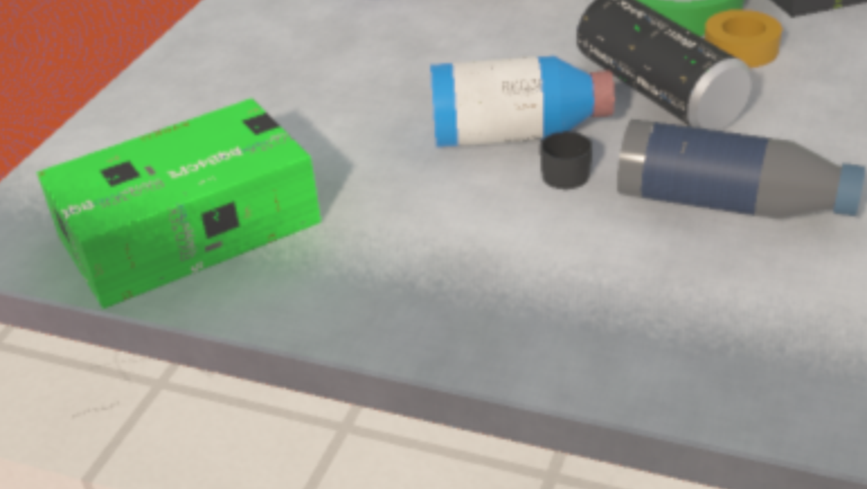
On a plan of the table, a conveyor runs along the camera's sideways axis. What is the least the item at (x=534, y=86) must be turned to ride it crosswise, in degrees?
89 degrees
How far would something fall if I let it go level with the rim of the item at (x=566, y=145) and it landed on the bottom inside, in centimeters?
2.1 cm
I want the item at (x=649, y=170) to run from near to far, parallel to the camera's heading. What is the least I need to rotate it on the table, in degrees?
67 degrees
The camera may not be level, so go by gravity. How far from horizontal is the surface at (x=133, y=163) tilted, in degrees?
0 degrees
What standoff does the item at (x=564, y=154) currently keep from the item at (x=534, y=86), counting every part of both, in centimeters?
0.9 cm
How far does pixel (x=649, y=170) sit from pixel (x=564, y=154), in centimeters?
7.9 cm
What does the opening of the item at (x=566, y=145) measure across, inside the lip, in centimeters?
3.0 cm
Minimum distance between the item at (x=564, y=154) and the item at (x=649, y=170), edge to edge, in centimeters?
2.3 cm
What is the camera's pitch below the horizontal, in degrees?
38 degrees
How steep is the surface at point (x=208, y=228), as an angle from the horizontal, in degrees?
90 degrees
